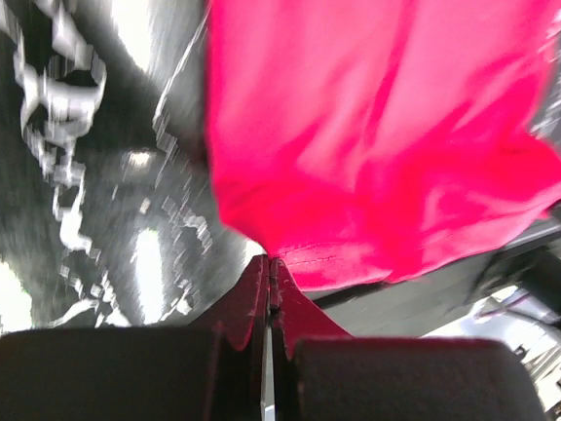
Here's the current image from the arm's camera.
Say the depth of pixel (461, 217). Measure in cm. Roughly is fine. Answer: Roughly 23 cm.
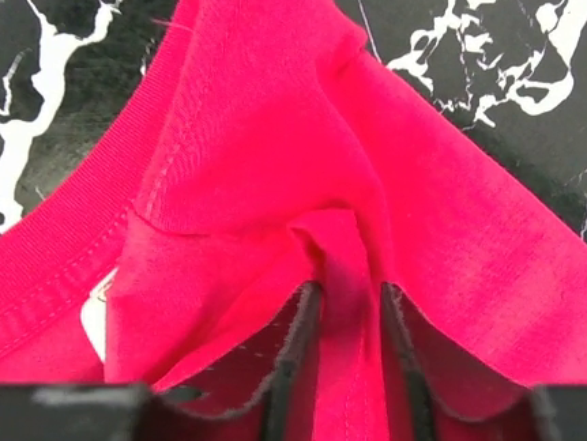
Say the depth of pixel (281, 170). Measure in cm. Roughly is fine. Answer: Roughly 14 cm.
